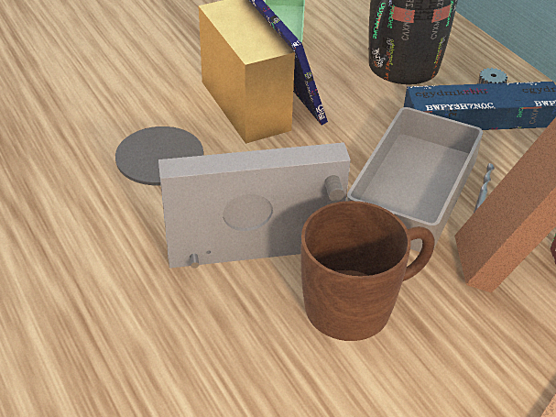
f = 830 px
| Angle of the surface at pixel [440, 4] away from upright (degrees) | 1 |
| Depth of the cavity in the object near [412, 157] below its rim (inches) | 1.3 |
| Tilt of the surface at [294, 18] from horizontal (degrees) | 0 |
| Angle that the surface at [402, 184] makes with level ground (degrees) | 0 |
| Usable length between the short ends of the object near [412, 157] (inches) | 5.9 |
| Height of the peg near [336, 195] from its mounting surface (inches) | 0.7 |
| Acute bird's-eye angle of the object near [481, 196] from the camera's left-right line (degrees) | 69 |
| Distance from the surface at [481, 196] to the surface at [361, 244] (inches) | 6.4 |
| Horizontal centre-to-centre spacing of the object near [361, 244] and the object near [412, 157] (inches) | 6.6 |
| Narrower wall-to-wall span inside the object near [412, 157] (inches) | 3.2 |
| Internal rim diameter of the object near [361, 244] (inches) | 3.2 |
